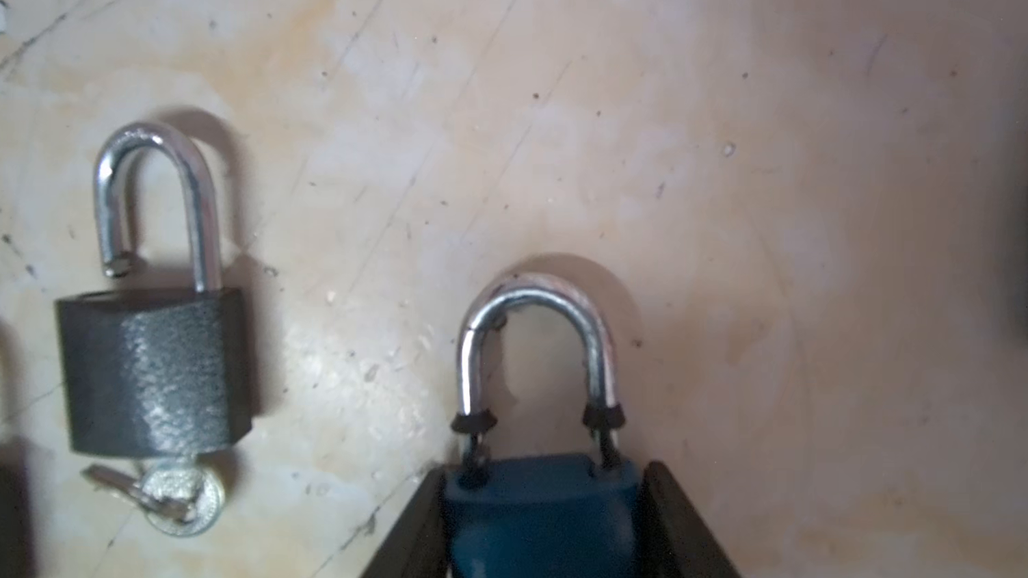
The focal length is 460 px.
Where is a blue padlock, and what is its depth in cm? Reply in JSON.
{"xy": [539, 515], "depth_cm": 8.1}
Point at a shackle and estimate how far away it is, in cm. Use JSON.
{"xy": [142, 133], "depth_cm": 8.7}
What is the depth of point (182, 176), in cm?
8.6
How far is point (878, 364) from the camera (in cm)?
9.4
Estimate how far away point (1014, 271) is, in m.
0.09
